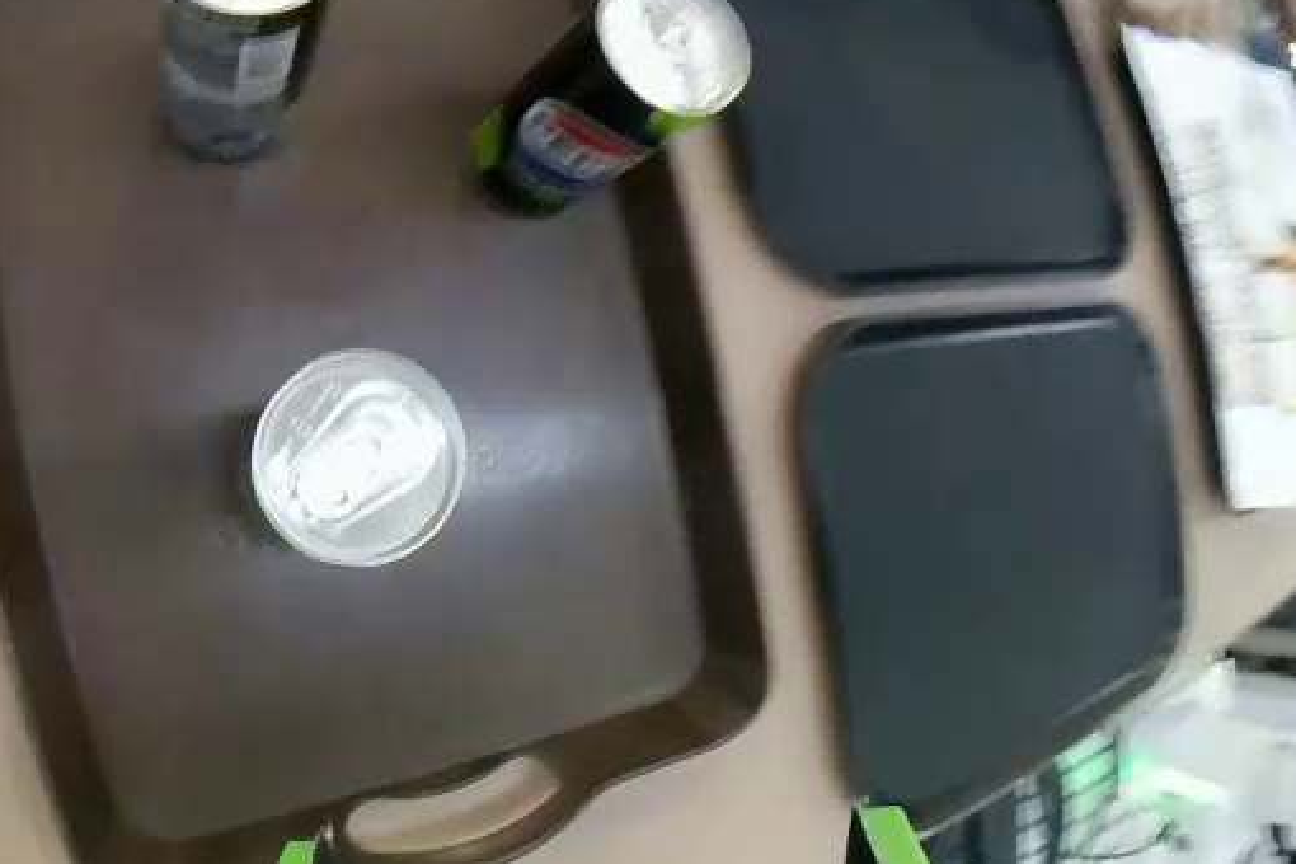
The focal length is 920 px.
To fit around the can located at [359, 458], the fingers should spread 5.4 cm.
